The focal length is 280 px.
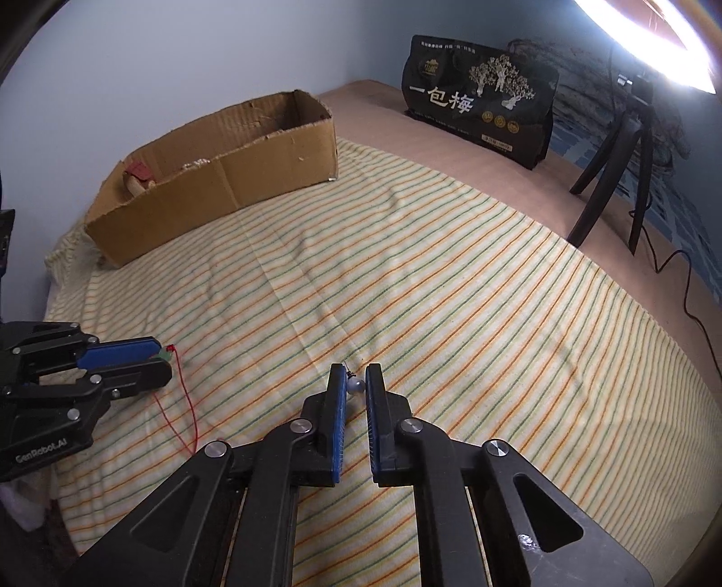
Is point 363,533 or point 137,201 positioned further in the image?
point 137,201

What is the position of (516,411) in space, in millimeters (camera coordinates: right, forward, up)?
(84, 120, -58)

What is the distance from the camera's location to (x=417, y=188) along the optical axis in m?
0.236

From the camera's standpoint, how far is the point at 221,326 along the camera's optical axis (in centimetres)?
15.9

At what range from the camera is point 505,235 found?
19.7 cm

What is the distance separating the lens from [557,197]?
246 millimetres

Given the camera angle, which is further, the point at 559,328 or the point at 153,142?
the point at 153,142

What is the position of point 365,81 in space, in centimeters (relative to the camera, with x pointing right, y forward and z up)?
(2.2, 48.9, 49.7)

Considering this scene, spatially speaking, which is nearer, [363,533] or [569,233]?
[363,533]

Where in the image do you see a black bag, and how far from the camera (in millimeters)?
(480, 102), 273 millimeters

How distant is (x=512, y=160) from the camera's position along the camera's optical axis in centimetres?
29.4

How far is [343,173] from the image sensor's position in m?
0.256

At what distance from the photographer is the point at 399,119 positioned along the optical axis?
14.39 inches

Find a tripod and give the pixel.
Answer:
[613, 171]

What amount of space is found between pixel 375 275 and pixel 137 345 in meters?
0.159

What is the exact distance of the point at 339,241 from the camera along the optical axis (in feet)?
0.646

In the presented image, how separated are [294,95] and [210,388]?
34.5 centimetres

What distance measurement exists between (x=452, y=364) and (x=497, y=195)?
7.53 inches

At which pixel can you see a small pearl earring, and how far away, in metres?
(356, 387), 0.129 metres

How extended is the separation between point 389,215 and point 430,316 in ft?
0.317
